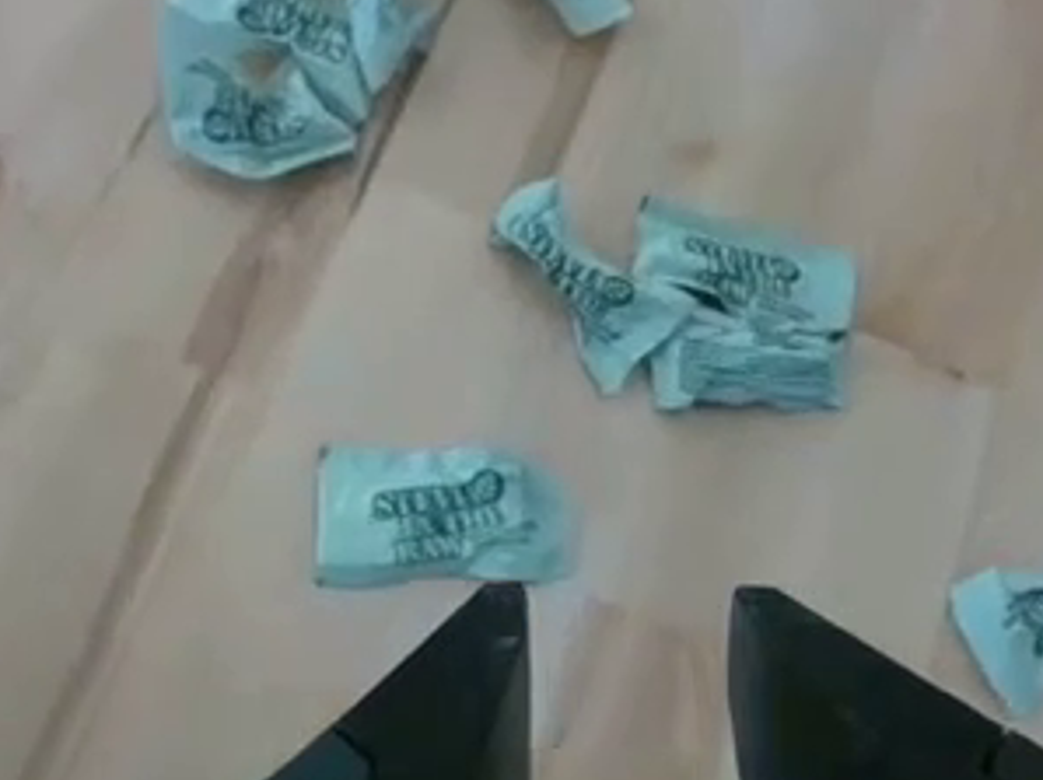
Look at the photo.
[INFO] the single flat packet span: 5.8 centimeters.
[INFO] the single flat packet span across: 3.1 centimeters.
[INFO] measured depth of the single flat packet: 26.4 centimeters.
